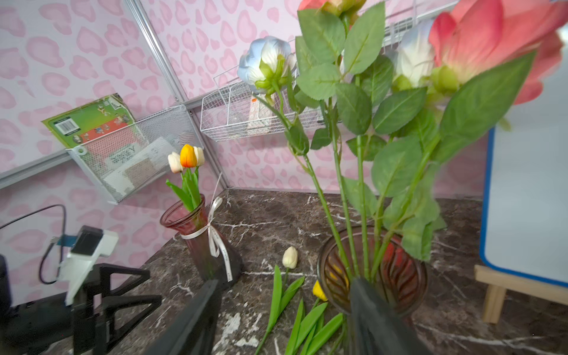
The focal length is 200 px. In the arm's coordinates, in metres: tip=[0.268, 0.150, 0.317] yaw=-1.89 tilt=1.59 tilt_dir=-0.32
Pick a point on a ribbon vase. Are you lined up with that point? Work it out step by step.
Ribbon vase: pixel (217, 260)
Going straight down, the gripper lands: below the picture
Offset right in the picture ≈ -0.230 m
Offset up in the picture ≈ 0.275 m
Picture right, in the arm's axes = (cos(yaw), sin(yaw)) = (cos(-1.89), sin(-1.89)) = (-0.314, -0.949)
Picture up, in the arm's axes = (-sin(yaw), cos(yaw)) = (0.949, -0.314)
Move = offset right · picture right + offset up · picture up = -0.230 · (-0.314, -0.949) + 0.275 · (0.949, -0.314) = (0.333, 0.132) m
Target = tip + move = (0.268, 0.150) + (0.333, 0.132) = (0.601, 0.282) m
Distance to move = √(0.333² + 0.132²) = 0.358 m
Lined up (within 0.02 m)? 0.358 ≥ 0.02, so no
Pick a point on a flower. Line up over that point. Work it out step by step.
Flower: pixel (290, 254)
Going straight down, the gripper lands: below the picture
Offset right in the picture ≈ -0.068 m
Offset up in the picture ≈ 0.294 m
Picture right, in the arm's axes = (cos(yaw), sin(yaw)) = (cos(-1.89), sin(-1.89)) = (-0.314, -0.949)
Picture up, in the arm's axes = (-sin(yaw), cos(yaw)) = (0.949, -0.314)
Move = offset right · picture right + offset up · picture up = -0.068 · (-0.314, -0.949) + 0.294 · (0.949, -0.314) = (0.300, -0.028) m
Target = tip + move = (0.268, 0.150) + (0.300, -0.028) = (0.568, 0.122) m
Distance to move = √(0.300² + (-0.028)²) = 0.301 m
Lined up to begin with (within 0.02 m)? 0.301 ≥ 0.02, so no
